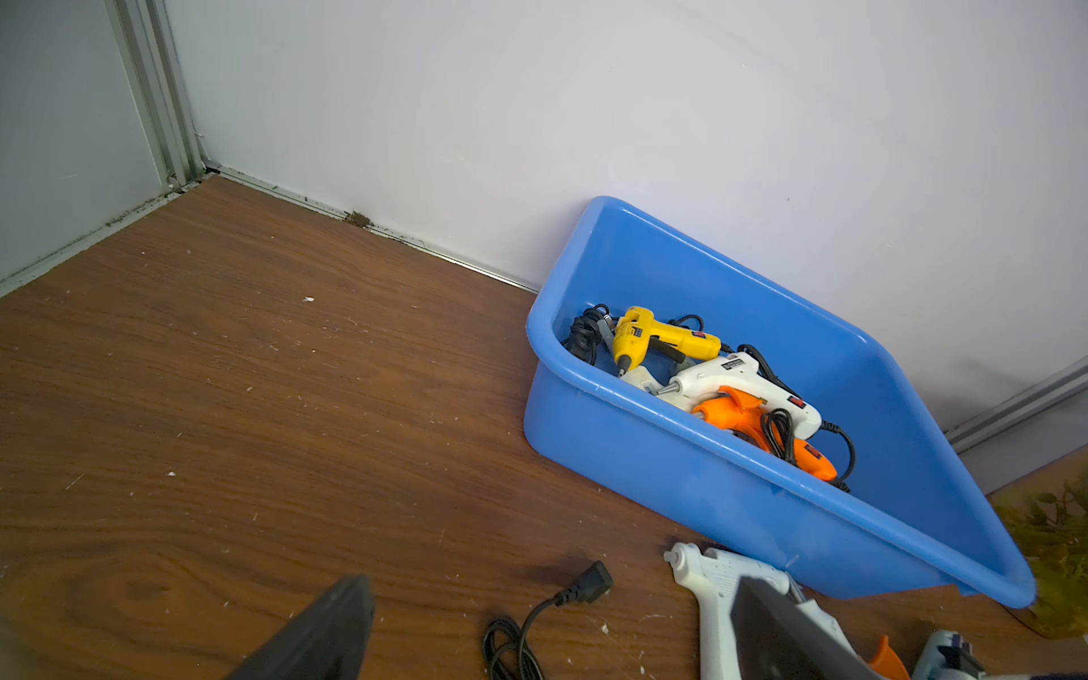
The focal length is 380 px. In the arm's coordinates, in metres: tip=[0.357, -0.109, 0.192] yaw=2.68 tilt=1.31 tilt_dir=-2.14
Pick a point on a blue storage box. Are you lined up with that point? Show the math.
Blue storage box: pixel (706, 489)
Where the gripper would land if lowered vertically: below the image
Error right in the image ≈ 0.171 m
Error up in the image ≈ 0.114 m
Image right, in the arm's axes = (cos(yaw), sin(yaw)) = (cos(2.68), sin(2.68)) = (-0.895, 0.445)
Image up, in the arm's axes = (-sin(yaw), cos(yaw)) = (-0.445, -0.895)
Move = error right * image right + error up * image up = 0.171 * (-0.895, 0.445) + 0.114 * (-0.445, -0.895) = (-0.204, -0.026) m
Target = tip + move = (0.357, -0.109) + (-0.204, -0.026) = (0.153, -0.135) m
Length of the move = sqrt((-0.204)^2 + (-0.026)^2) = 0.206 m
Lined up (within 0.02 m)? 0.206 >= 0.02, so no
